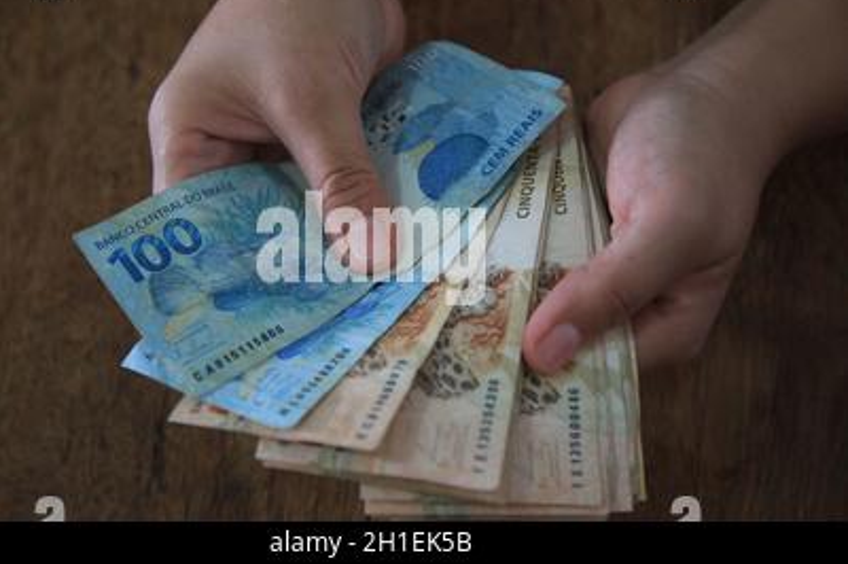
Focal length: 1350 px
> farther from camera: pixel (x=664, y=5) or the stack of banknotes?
pixel (x=664, y=5)
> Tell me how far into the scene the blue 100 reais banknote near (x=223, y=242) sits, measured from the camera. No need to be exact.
roughly 0.42 m
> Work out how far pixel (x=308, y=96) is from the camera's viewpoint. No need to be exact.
roughly 0.41 m
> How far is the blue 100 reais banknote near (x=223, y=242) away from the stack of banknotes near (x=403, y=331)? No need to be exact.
roughly 0.07 m
